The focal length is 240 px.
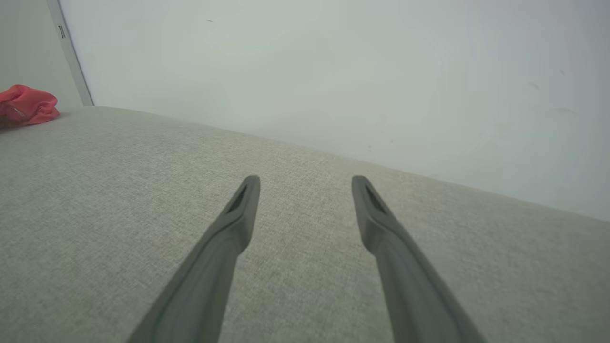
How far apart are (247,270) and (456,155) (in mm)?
418

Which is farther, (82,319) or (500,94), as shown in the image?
(500,94)

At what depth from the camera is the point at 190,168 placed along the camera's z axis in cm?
23.3

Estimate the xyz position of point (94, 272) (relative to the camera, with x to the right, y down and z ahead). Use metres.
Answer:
(-0.119, 0.059, 0.126)

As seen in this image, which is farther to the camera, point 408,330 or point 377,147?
point 377,147

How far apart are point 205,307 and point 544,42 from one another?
47.7 centimetres

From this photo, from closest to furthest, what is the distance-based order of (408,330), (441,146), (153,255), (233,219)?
(408,330), (233,219), (153,255), (441,146)

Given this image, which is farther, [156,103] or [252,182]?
[156,103]

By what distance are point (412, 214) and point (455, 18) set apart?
322mm

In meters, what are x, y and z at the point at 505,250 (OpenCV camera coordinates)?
(0.142, 0.058, 0.158)

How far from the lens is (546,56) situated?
0.994 ft

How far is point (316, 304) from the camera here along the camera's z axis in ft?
0.388

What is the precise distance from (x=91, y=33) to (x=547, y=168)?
119.1cm

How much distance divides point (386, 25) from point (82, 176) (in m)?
0.446

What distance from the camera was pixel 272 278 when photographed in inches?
5.09

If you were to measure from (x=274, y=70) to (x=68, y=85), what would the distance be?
2.571 ft

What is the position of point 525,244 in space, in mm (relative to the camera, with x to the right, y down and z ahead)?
(165, 56, 166)

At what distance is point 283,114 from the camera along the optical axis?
1.708 ft

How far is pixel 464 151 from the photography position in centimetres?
39.9

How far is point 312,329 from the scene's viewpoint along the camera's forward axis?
107 millimetres

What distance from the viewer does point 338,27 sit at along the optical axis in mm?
401

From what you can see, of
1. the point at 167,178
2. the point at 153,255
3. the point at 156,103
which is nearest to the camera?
the point at 153,255

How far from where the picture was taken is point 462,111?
1.233 ft
